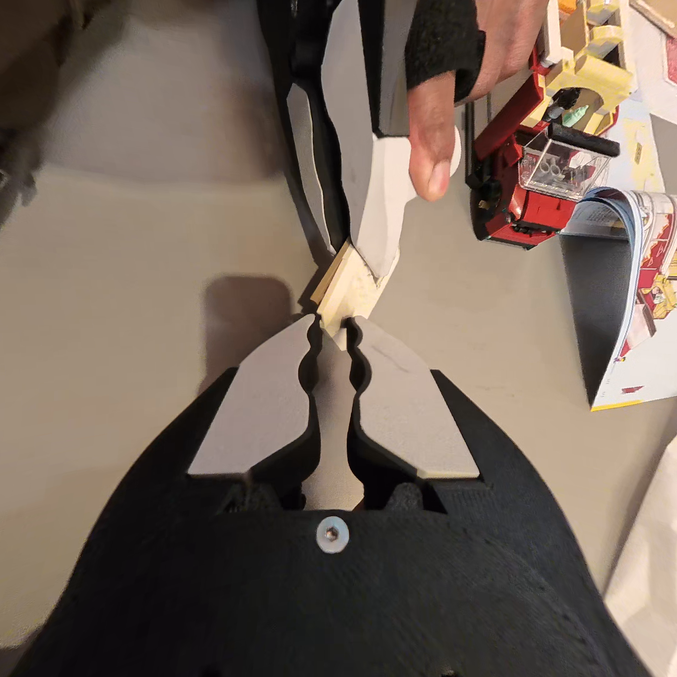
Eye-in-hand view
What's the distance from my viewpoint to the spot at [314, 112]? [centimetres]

12.1

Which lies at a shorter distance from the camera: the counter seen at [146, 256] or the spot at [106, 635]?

spot at [106, 635]

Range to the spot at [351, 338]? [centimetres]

12.0

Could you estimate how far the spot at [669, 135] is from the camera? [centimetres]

27.8

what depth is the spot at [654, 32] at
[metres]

0.294

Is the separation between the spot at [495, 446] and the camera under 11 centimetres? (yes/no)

yes

